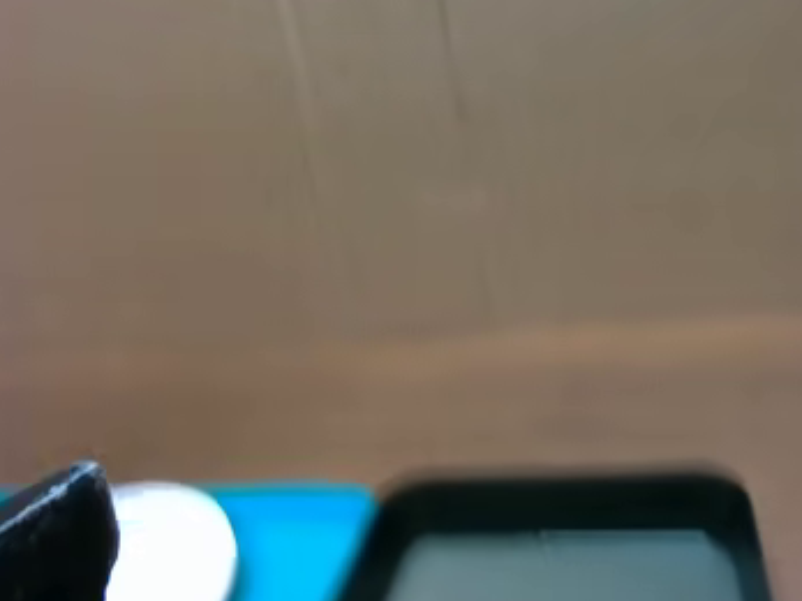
horizontal and vertical TCP correction for the black tray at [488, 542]	right: 0.4 inches; down: 9.8 inches
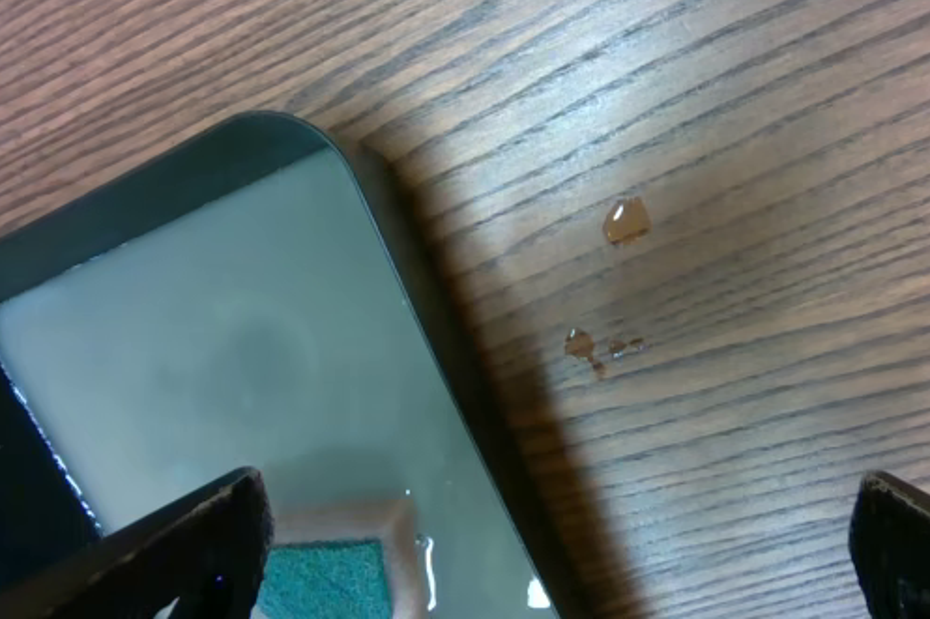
horizontal and vertical TCP correction for the green sponge	left: 3.0 inches; down: 3.7 inches
